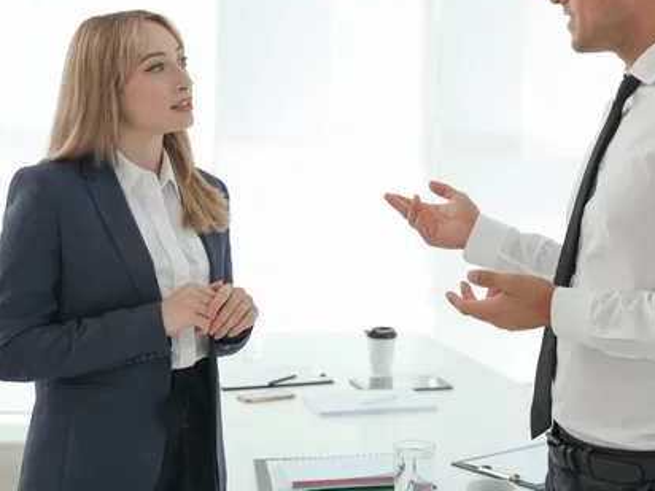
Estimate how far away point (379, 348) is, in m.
2.582
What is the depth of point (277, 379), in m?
2.627
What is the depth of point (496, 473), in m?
1.794
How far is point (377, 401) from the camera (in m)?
2.328
